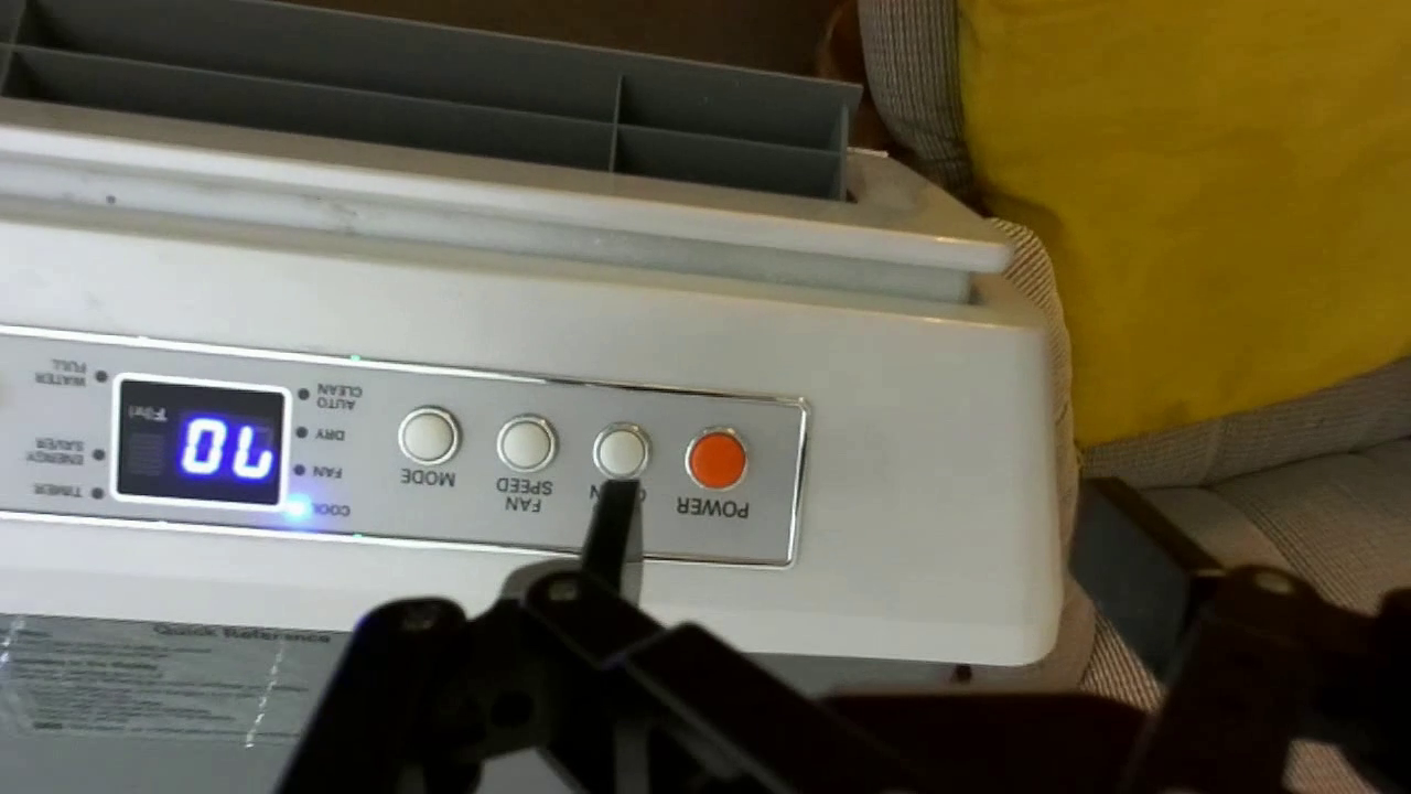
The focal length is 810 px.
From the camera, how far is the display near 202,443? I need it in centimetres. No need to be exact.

21 centimetres

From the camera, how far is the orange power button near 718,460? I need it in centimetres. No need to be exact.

23 centimetres

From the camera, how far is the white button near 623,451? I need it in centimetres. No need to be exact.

22 centimetres

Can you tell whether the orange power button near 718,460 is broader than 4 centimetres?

no

